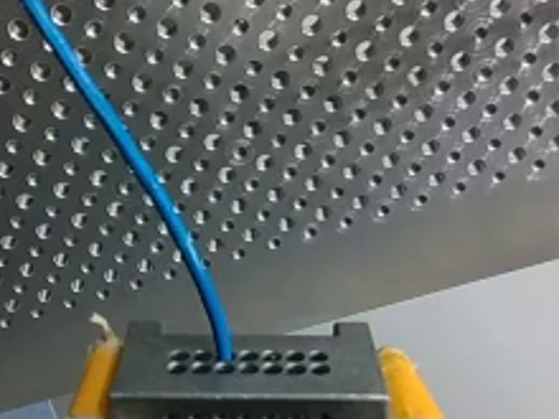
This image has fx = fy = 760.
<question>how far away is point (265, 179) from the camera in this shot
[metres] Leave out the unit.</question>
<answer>0.388</answer>
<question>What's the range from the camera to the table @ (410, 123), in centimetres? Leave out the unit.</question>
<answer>37.8</answer>
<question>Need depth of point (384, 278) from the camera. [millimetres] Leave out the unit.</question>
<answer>434</answer>
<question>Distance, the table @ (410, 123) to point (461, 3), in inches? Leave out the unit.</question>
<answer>2.3</answer>
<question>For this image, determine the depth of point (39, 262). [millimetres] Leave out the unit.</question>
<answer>403</answer>
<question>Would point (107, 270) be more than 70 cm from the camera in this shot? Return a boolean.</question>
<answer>False</answer>
